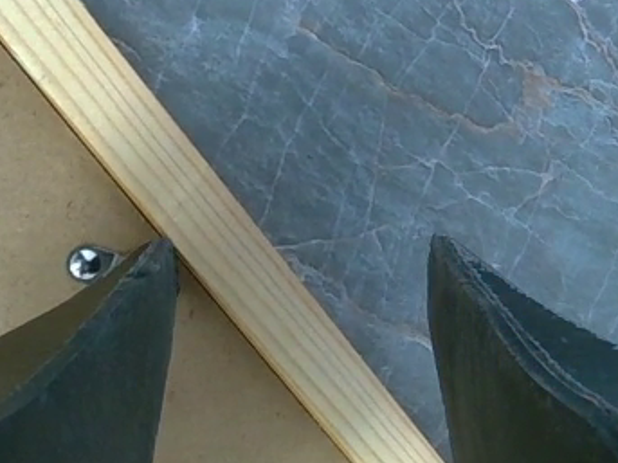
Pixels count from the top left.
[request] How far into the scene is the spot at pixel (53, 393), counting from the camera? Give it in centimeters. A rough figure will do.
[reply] 8 centimeters
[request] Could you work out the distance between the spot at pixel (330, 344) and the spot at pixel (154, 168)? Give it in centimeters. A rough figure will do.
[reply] 5 centimeters
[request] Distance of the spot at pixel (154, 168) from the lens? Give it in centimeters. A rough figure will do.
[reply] 15 centimeters
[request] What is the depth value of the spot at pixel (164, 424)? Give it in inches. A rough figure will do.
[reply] 6 inches
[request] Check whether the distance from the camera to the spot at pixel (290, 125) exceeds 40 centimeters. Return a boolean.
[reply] False
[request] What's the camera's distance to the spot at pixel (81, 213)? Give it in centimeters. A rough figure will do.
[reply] 15 centimeters
